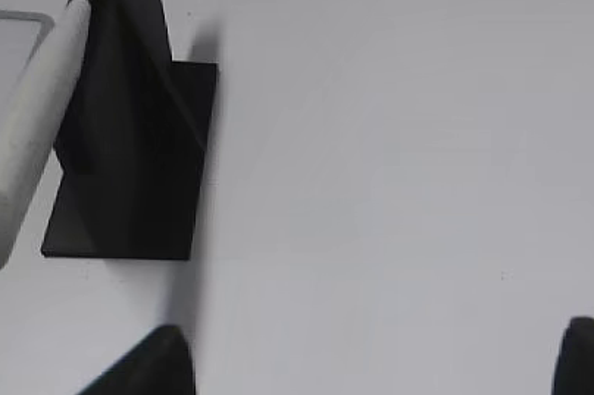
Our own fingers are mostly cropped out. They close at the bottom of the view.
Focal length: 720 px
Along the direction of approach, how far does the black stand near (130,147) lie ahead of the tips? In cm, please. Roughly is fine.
27cm
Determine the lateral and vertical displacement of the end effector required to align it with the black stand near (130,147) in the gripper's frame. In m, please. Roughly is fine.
Left: 0.13m, down: 0.04m
